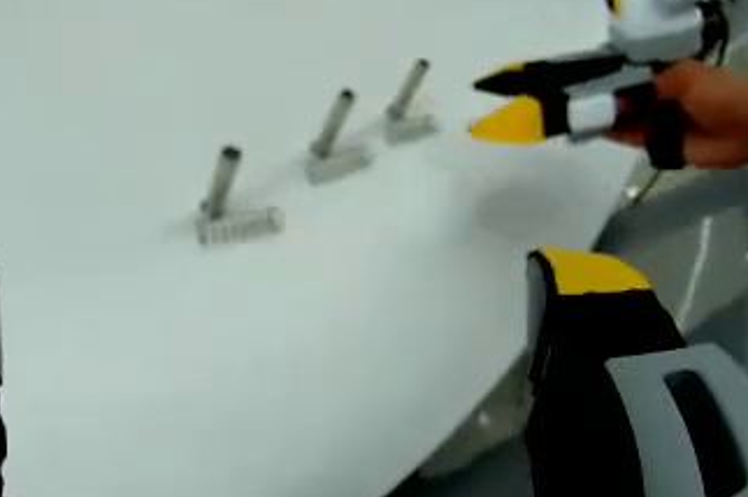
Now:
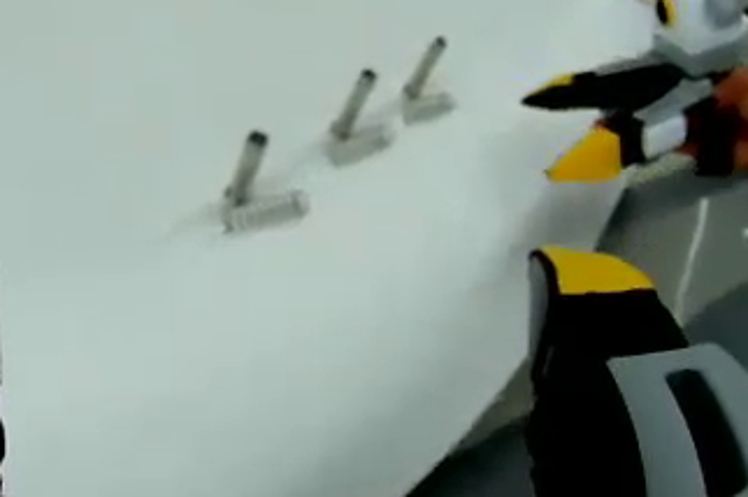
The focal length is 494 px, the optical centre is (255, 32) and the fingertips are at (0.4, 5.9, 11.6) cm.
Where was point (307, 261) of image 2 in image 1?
[289, 273]
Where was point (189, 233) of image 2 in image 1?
[172, 243]
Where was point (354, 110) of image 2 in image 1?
[334, 129]
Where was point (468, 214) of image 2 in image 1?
[450, 233]
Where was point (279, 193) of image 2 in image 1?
[255, 209]
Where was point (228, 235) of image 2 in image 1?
[206, 247]
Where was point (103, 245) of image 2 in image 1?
[84, 250]
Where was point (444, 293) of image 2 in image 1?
[422, 310]
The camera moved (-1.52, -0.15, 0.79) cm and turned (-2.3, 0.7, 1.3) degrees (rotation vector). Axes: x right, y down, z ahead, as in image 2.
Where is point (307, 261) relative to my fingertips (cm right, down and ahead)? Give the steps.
In image 1: (289, 273)
Lens distortion: too large to triangulate
Estimated depth: about 26.4 cm
Right of the camera: about 3.0 cm
Down from the camera: about 13.3 cm
Offset = (right, down, depth) - fingertips = (3.0, 13.3, 26.4) - (0.4, 5.9, 11.6) = (2.6, 7.4, 14.8) cm
Would closing now pinch that exact spot? no
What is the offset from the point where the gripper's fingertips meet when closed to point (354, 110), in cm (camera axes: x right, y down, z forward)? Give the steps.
In image 1: (334, 129)
Lens distortion: small
Corrected for the turn = (334, 129) rotated by (2.3, -0.7, -1.3) degrees = (329, 107)
Disparity in x = 329 - 354 = -25 px
Pixels from centre = 329 - 255 = 74 px
Depth = (focal length * move right - pixels from centre * move ahead) / disparity = (494 * (-1.52) - 74 * 0.79) / (-25) = (-750.88 - 58.46) / (-25) = -809.34 / (-25) = 32.4 cm
Right of the camera = (x - centre x) * depth / focal length = (354 - 255) * 32.4 / 494 = 6.5 cm
Down from the camera = (y - centre y) * depth / focal length = (110 - 32) * 32.4 / 494 = 5.1 cm
Offset = (right, down, depth) - fingertips = (6.5, 5.1, 32.4) - (0.4, 5.9, 11.6) = (6.1, -0.8, 20.8) cm
Would closing now pinch that exact spot? no
